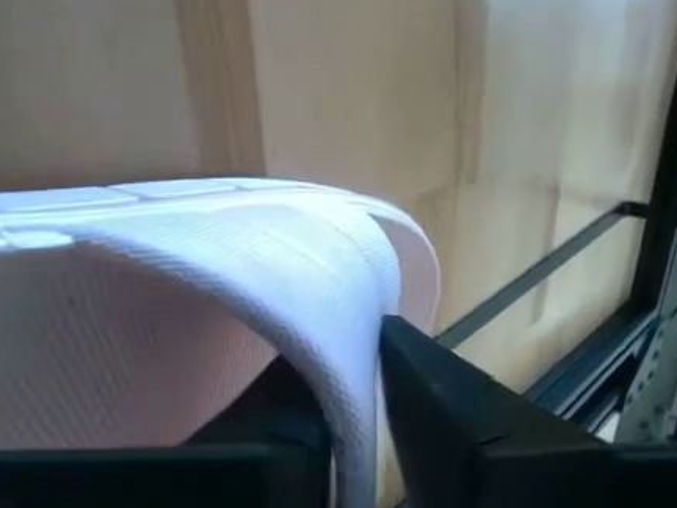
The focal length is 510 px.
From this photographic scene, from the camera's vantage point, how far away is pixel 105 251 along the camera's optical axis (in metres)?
0.082

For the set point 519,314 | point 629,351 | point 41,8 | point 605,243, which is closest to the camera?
point 41,8

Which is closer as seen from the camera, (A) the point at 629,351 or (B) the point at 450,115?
(B) the point at 450,115

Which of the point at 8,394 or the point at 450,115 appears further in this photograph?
the point at 450,115

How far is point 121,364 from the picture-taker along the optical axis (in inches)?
4.42

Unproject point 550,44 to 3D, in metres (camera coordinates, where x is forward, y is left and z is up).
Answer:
(0.218, -0.090, 0.089)

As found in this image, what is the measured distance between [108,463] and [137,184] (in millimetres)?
91

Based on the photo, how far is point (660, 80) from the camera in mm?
314

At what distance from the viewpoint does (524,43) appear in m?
0.204

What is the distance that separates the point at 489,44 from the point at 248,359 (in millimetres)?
143

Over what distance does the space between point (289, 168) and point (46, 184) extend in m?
0.062

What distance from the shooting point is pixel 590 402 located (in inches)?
13.90

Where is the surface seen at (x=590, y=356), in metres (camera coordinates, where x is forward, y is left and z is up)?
(0.353, -0.171, -0.070)

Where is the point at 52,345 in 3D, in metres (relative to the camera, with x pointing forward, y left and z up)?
(0.102, 0.058, -0.019)

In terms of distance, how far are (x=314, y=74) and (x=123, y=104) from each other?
2.12 inches

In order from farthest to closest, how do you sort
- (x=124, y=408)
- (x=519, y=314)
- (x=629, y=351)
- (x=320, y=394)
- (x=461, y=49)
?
(x=629, y=351) → (x=519, y=314) → (x=461, y=49) → (x=124, y=408) → (x=320, y=394)

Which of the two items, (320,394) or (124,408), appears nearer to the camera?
(320,394)

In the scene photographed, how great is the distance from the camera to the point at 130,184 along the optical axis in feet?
0.375

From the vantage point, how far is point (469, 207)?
0.694ft

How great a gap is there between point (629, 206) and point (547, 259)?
104mm

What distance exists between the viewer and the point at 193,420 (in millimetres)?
129

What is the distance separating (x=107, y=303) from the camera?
106 mm
